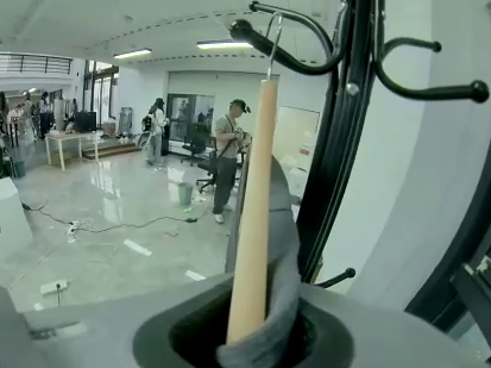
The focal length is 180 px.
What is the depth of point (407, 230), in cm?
33.9
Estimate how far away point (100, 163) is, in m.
3.47
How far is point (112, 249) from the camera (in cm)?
144.3
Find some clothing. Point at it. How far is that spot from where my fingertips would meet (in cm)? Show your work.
Where the fingertips would meet: pixel (239, 267), depth ≈ 10.7 cm
Clothing: pixel (227, 164), depth ≈ 233.2 cm
Forward = object depth - fingertip depth = 233.2 - 10.7 = 222.5 cm
Right of the fingertips ≈ -29.8 cm
Down from the fingertips ≈ -28.7 cm
Straight-line distance = √(forward² + right² + down²) = √(222.5² + (-29.8)² + (-28.7)²) = 226.3 cm
